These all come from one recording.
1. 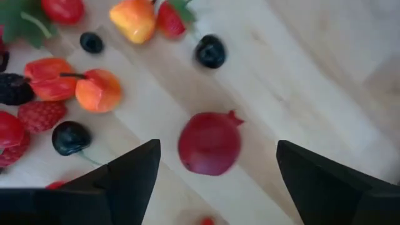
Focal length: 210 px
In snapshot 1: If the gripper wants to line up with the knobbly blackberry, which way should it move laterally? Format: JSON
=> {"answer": "left"}
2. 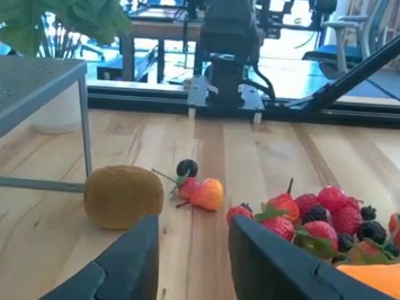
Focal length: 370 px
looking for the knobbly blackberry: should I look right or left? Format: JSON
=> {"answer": "right"}
